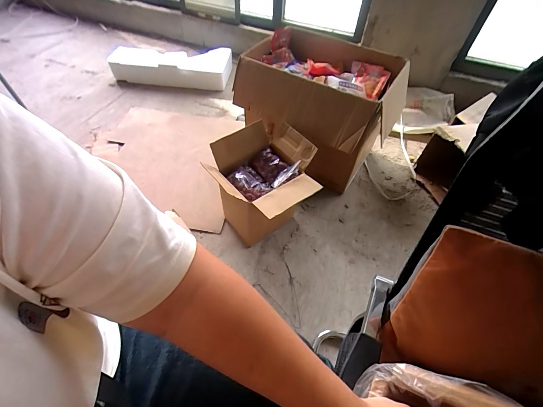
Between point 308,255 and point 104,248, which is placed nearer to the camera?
point 104,248

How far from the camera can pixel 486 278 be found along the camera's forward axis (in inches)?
12.32

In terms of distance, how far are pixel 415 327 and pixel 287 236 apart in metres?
0.882

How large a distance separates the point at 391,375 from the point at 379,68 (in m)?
1.275

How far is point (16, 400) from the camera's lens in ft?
0.617

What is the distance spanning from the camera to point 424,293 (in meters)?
0.371

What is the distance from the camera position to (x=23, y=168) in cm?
17.3

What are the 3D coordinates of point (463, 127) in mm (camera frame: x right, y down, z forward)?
(869, -344, 1292)

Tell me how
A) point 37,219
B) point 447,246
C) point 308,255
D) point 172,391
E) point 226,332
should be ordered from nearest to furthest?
point 37,219
point 226,332
point 447,246
point 172,391
point 308,255

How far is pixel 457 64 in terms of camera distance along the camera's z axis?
6.014ft

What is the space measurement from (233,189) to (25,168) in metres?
0.793

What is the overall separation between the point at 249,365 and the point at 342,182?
112.1 centimetres

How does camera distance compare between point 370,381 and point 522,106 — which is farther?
point 370,381

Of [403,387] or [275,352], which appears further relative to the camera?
[403,387]

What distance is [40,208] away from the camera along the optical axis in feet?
0.583

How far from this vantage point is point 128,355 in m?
0.403

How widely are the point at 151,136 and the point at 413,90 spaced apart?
5.561ft

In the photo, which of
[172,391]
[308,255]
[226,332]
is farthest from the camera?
[308,255]

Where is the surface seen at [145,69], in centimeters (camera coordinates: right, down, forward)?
(-89.8, -95.8, 203.4)

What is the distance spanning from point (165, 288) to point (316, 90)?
94.8 centimetres

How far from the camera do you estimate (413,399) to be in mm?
324

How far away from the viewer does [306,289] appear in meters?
1.127

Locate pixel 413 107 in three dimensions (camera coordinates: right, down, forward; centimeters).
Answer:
(96.4, -65.4, 193.5)
